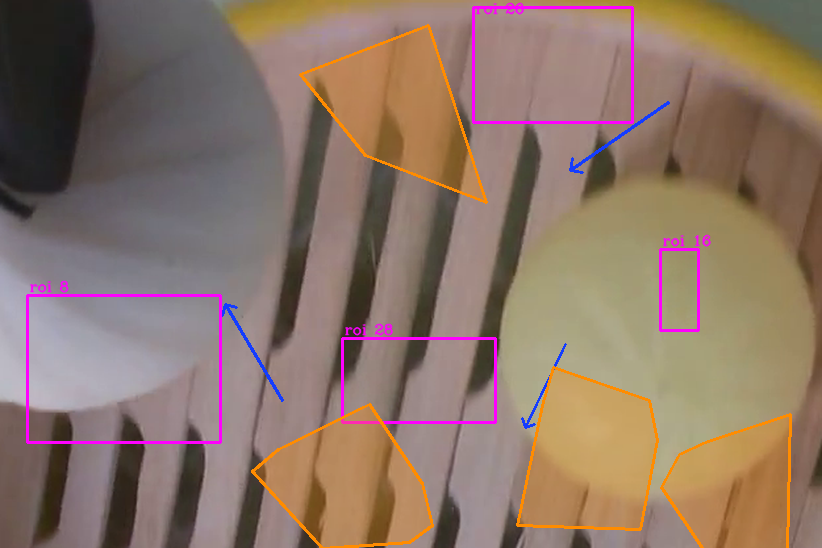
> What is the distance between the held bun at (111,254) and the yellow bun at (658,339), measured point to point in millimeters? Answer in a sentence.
Measured in 3D, the distance from the held bun at (111,254) to the yellow bun at (658,339) is 115 millimeters.
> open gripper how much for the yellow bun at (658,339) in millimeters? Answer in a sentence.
The real width of the yellow bun at (658,339) is roughly 57 millimeters.
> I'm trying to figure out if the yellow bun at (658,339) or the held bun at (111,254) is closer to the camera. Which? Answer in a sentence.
Between the yellow bun at (658,339) and the held bun at (111,254), the one closer to the camera is the held bun.
